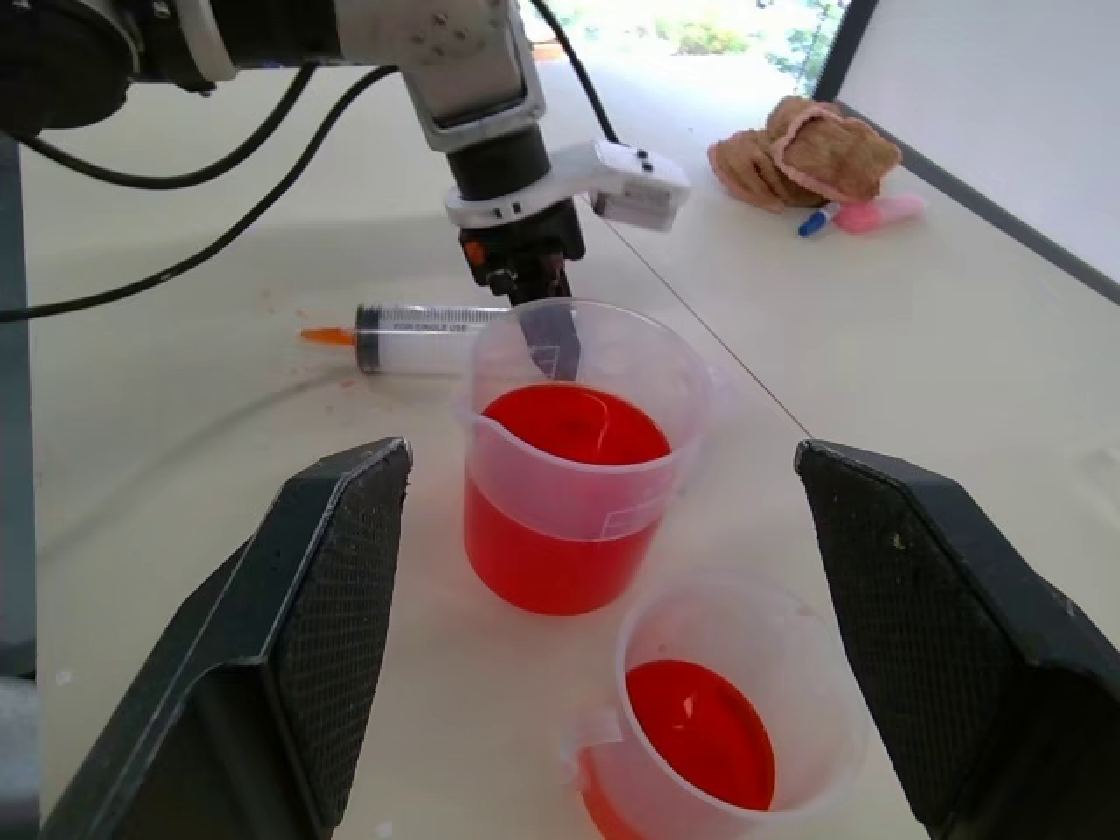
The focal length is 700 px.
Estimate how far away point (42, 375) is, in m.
0.360
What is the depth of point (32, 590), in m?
0.286
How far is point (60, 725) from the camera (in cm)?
24.6
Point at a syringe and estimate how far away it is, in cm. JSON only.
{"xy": [394, 340], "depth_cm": 38.7}
